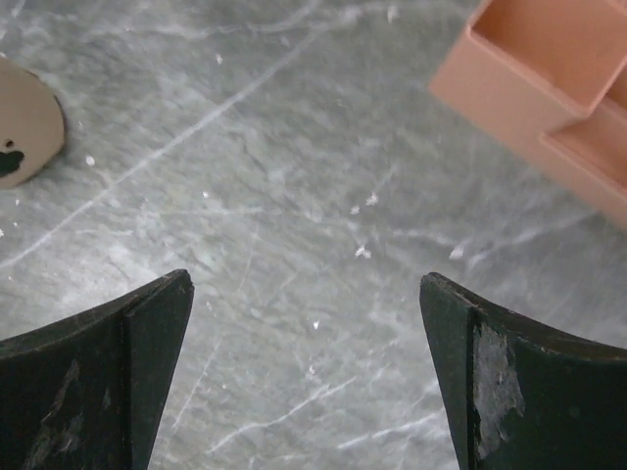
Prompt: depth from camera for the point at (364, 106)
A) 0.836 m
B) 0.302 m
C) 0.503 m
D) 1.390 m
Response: B

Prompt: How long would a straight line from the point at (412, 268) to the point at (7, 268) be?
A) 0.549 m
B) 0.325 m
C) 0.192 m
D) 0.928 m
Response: B

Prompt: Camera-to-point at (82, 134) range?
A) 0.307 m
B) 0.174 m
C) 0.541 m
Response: A

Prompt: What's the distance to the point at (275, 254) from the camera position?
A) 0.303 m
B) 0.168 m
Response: A

